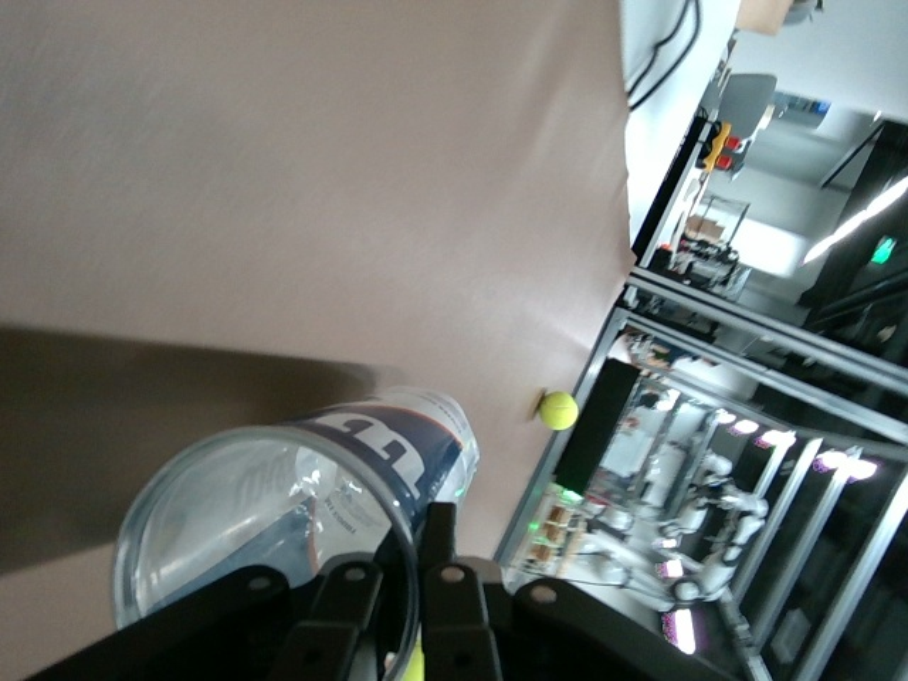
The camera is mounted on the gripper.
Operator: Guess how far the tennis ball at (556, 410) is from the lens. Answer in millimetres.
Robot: 1005mm
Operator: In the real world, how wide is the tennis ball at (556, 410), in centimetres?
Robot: 7.0cm
